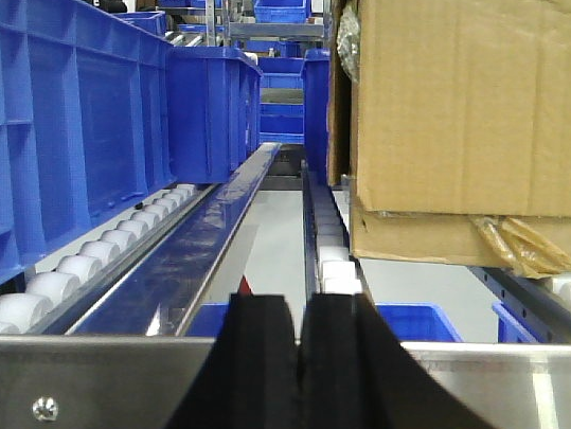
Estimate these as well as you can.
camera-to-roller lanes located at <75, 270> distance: 13 inches.
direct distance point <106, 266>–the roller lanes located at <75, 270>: 1 inch.
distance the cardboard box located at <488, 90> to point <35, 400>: 11 inches.
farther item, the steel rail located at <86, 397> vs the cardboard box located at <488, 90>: The cardboard box.
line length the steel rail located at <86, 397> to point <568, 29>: 13 inches.
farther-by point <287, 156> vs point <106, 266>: 31 inches.
